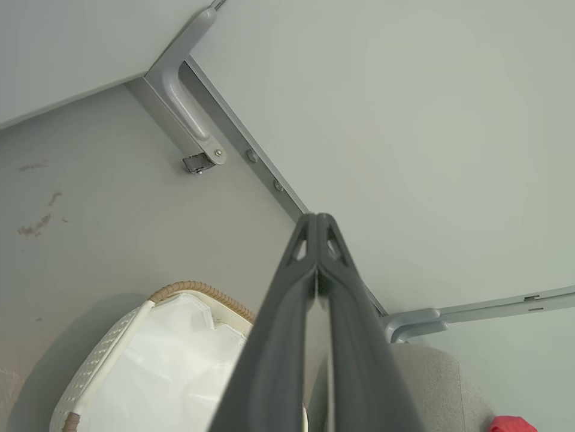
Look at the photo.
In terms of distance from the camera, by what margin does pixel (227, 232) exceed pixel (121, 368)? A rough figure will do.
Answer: ~28 centimeters
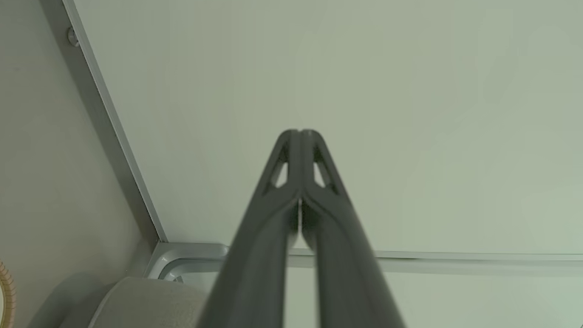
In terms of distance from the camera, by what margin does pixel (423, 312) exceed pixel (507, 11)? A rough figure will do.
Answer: ~53 centimeters
